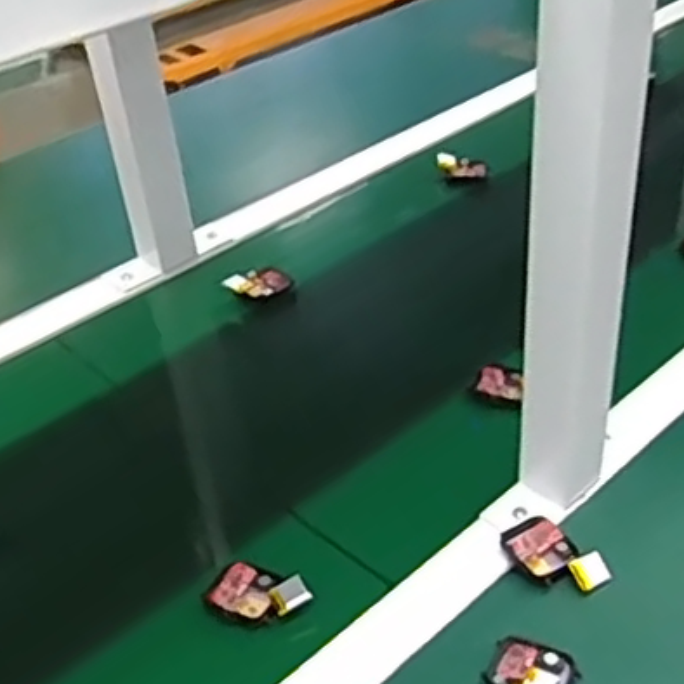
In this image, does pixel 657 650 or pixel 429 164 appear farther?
pixel 429 164

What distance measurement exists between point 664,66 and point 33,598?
127.1 centimetres

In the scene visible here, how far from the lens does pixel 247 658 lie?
0.562m

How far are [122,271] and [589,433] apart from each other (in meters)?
0.463

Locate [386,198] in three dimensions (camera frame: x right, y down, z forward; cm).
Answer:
(4.6, -14.3, 101.1)

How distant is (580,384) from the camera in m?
0.571

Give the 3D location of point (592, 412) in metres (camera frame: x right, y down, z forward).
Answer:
(0.151, 0.042, 0.588)

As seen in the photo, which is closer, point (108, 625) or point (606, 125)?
point (606, 125)

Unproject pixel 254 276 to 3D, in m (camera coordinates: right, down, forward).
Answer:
(-0.073, -0.054, 0.846)

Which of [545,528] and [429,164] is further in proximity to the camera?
[429,164]

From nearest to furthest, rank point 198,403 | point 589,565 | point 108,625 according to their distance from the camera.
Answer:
1. point 589,565
2. point 198,403
3. point 108,625

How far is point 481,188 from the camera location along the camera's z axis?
963 millimetres

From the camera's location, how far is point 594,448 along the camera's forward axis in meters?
0.606

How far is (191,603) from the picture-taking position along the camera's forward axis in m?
0.586

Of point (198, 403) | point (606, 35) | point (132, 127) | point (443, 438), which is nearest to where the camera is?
point (606, 35)

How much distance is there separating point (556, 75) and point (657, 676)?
1.056 feet

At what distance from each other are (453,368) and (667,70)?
88.4cm

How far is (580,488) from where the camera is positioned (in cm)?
61.4

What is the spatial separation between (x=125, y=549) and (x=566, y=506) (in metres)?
0.802

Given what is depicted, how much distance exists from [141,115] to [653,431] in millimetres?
460

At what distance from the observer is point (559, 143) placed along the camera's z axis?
1.618ft

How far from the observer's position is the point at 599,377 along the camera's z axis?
576mm

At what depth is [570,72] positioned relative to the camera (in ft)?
1.536
